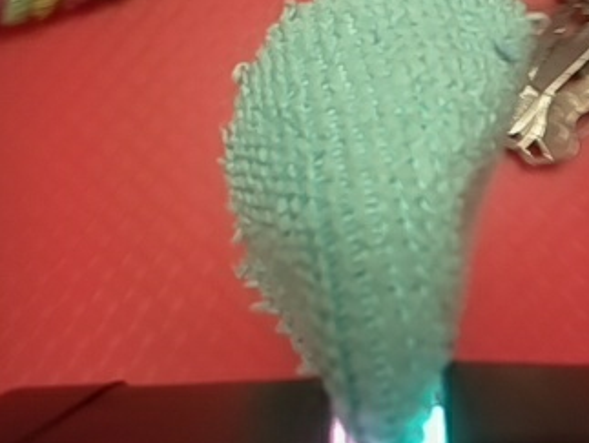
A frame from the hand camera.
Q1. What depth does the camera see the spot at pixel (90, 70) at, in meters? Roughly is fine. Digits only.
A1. 0.21

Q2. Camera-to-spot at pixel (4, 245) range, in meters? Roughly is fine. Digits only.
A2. 0.22

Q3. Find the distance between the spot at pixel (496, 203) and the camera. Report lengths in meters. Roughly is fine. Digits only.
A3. 0.19

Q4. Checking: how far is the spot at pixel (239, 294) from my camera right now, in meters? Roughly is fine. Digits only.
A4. 0.21

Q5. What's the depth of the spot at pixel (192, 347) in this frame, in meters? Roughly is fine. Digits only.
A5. 0.21

